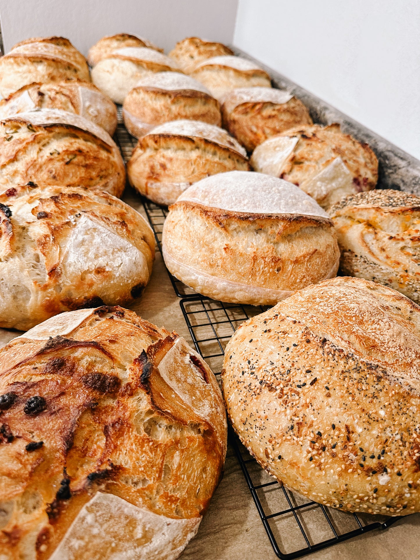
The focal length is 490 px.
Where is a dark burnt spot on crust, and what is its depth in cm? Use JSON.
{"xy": [101, 382], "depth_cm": 42.8}
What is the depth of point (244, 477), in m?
0.48
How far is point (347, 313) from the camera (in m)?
0.48
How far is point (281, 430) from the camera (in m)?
0.44
